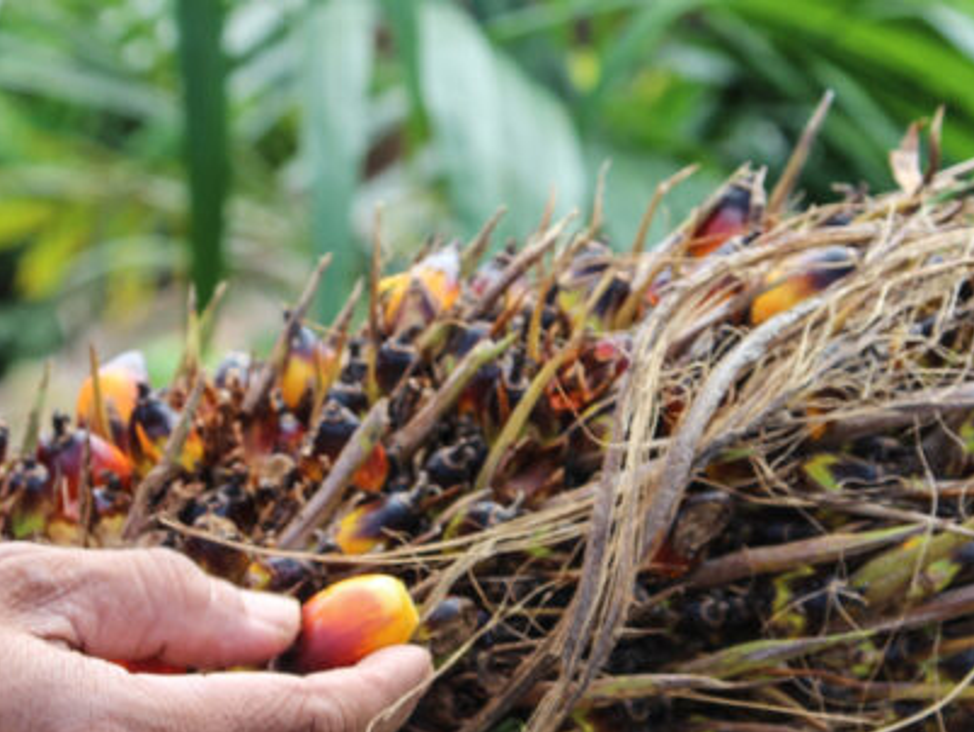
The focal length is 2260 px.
The distance from the camera to the orange palm fruit at (354,621) comes out to 569 millimetres.
